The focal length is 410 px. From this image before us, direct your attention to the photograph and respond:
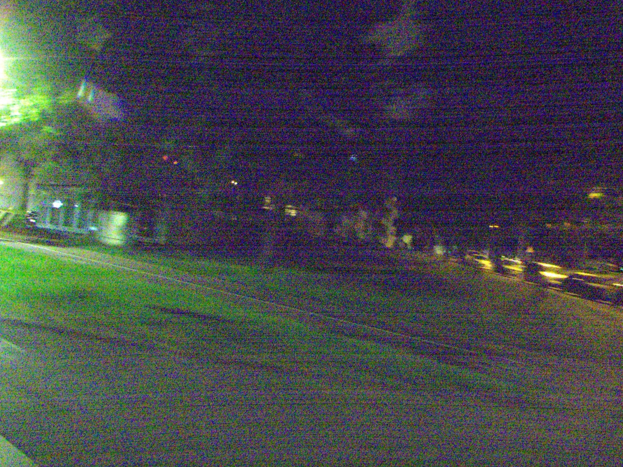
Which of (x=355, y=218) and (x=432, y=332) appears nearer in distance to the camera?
(x=432, y=332)

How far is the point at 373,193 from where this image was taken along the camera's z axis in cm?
1502

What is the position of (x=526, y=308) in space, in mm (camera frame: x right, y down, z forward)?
(6901, 2334, 12872)

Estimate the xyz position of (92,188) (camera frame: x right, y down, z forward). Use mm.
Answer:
(-11468, -2232, 22561)

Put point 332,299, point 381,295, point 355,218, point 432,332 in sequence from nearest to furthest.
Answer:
1. point 432,332
2. point 332,299
3. point 381,295
4. point 355,218

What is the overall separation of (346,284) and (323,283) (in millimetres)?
793

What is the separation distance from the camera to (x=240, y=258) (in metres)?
22.7

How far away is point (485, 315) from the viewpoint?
1115cm

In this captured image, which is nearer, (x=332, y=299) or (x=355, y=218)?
(x=332, y=299)

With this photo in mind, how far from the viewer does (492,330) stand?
30.4ft

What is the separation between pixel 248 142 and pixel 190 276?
425 centimetres

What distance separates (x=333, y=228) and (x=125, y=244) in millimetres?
30377

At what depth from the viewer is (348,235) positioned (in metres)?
55.0

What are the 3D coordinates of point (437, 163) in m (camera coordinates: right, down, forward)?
(3.78, -2.00, 12.27)

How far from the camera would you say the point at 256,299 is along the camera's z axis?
393 inches

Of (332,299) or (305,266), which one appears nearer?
(332,299)

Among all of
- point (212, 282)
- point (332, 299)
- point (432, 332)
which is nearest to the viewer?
point (432, 332)

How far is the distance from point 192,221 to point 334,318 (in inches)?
936

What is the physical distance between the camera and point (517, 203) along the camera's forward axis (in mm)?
9278

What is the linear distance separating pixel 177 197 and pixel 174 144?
16.1 metres

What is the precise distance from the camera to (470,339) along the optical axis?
8.33 metres

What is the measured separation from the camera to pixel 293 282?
13.4 meters

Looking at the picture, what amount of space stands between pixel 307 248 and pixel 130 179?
13748 millimetres
